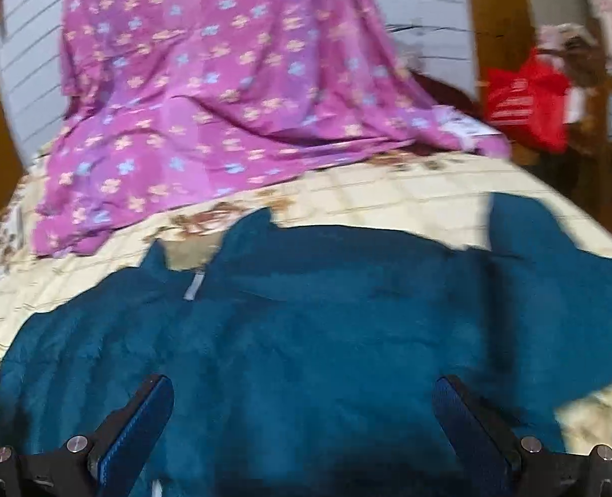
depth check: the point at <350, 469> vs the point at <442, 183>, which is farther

the point at <442, 183>

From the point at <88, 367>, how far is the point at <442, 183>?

58 centimetres

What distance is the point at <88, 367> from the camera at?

22 centimetres

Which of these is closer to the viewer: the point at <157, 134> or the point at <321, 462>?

the point at <321, 462>

